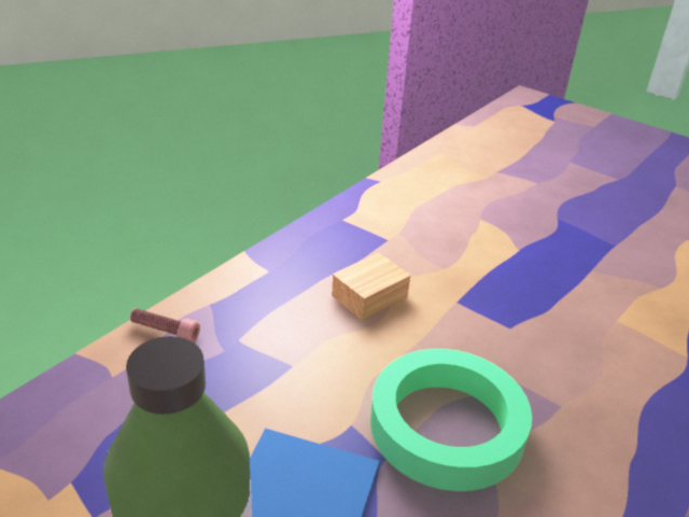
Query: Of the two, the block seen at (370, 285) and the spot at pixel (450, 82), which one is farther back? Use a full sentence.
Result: Of the block seen at (370, 285) and the spot at pixel (450, 82), the one with the larger depth is the spot at pixel (450, 82).
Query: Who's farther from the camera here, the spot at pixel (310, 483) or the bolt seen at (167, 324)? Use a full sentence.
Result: Of the spot at pixel (310, 483) and the bolt seen at (167, 324), the camera is farther from the bolt seen at (167, 324).
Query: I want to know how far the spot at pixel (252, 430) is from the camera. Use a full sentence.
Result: Judging by eye, the spot at pixel (252, 430) is 19.9 inches from the camera.
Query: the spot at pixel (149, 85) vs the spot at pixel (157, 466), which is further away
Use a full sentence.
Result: Measured from the camera, the farther of the spot at pixel (149, 85) and the spot at pixel (157, 466) is the spot at pixel (149, 85).
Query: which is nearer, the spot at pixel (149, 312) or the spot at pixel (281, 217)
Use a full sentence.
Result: Of the spot at pixel (149, 312) and the spot at pixel (281, 217), the camera is closer to the spot at pixel (149, 312).
